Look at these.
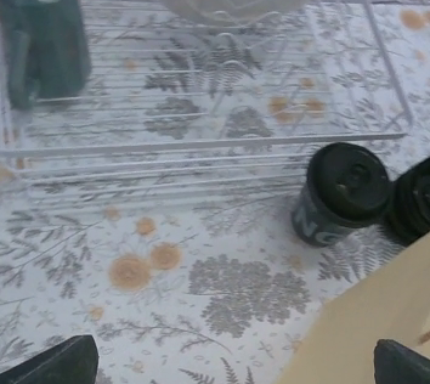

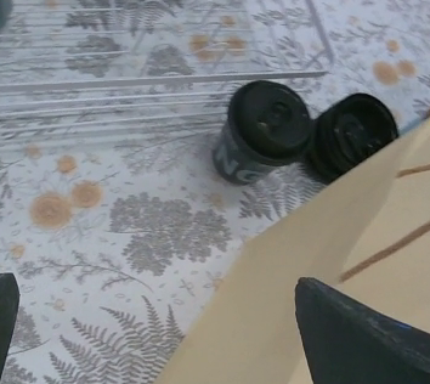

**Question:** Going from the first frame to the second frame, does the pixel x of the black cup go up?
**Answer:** no

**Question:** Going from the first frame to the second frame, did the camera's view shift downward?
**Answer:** yes

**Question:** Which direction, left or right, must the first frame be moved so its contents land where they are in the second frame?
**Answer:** left

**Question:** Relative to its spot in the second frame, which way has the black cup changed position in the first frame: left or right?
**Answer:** right

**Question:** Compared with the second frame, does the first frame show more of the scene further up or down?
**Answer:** up

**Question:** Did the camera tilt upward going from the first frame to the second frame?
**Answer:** no

